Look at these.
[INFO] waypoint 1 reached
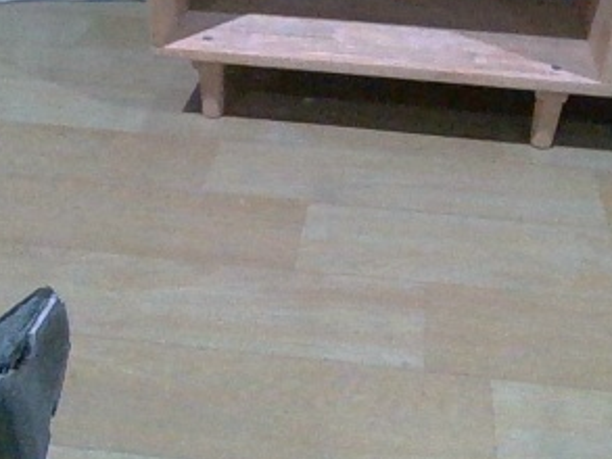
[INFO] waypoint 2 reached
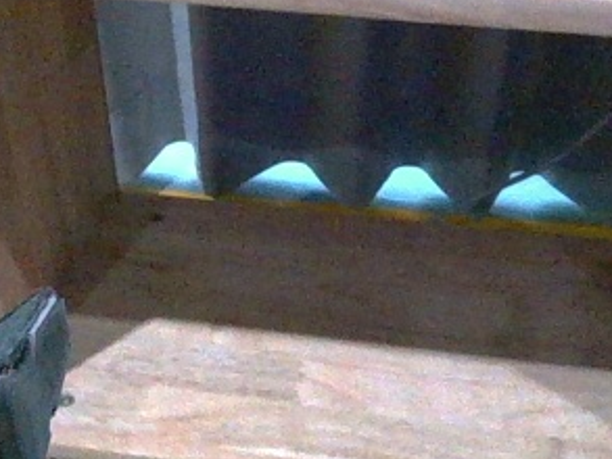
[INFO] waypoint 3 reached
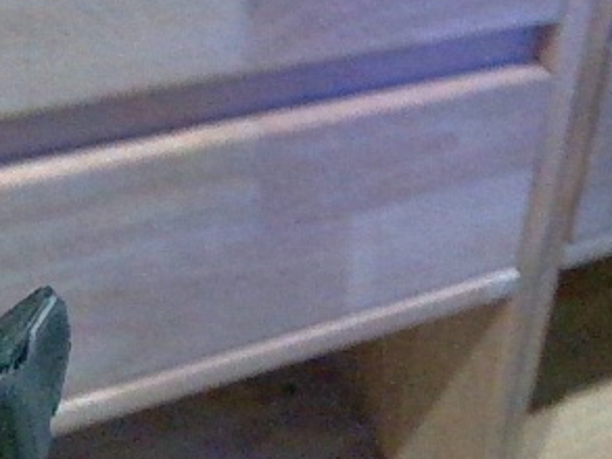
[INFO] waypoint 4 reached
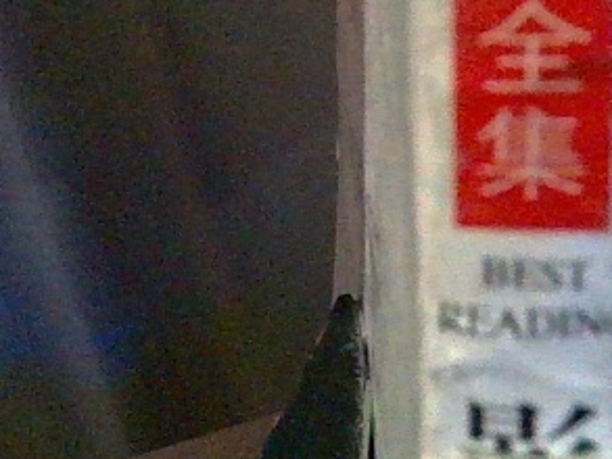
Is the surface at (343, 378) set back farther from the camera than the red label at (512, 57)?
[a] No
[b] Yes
b
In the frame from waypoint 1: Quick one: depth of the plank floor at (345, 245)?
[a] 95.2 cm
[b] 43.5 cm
a
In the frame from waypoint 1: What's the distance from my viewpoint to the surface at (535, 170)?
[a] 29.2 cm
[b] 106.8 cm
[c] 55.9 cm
b
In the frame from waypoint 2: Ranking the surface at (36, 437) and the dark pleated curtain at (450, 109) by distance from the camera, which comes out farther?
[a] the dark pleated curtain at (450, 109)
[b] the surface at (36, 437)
a
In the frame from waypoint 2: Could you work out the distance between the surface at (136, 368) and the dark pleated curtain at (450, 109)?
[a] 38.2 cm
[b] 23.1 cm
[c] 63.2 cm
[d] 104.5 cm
a
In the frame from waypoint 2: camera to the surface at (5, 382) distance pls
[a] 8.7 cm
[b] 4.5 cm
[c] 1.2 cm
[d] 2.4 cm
a
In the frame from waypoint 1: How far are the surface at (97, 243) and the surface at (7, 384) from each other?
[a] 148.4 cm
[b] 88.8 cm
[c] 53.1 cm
b
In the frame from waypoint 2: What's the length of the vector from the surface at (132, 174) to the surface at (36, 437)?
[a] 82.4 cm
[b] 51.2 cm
a
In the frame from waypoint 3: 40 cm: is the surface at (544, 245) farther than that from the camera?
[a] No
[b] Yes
b
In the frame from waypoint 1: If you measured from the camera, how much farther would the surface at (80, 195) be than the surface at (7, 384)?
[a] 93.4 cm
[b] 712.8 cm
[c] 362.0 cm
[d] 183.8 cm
a
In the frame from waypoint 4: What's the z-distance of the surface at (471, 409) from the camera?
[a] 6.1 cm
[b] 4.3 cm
a
